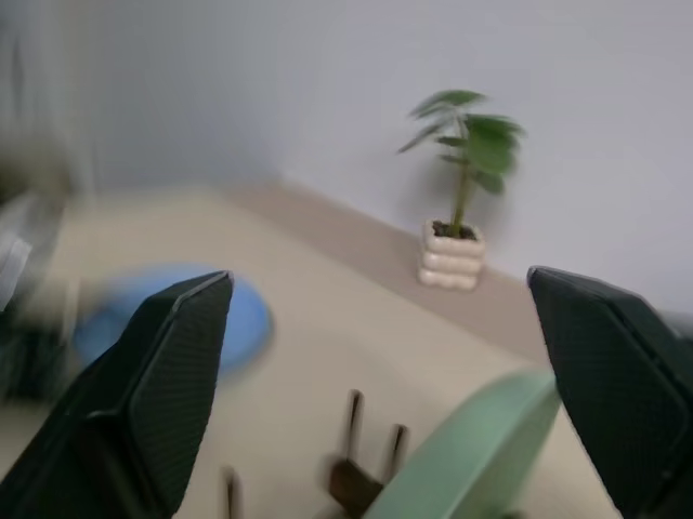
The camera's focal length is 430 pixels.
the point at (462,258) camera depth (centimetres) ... 60.8
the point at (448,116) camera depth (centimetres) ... 60.4
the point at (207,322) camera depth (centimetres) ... 8.4
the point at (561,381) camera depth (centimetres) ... 8.8
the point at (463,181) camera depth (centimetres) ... 60.5
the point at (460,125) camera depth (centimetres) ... 58.0
